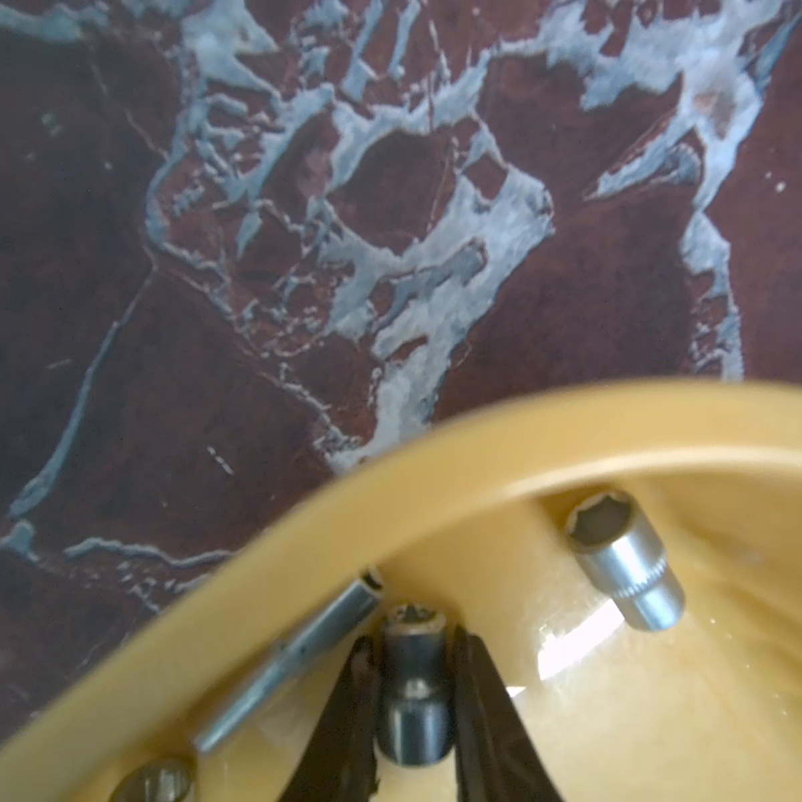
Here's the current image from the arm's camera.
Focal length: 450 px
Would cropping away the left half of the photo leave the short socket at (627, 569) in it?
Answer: yes
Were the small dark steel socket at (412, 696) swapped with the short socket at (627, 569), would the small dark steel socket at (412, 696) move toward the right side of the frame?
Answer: yes
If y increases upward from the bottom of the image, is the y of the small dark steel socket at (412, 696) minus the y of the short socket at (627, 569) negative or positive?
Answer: negative
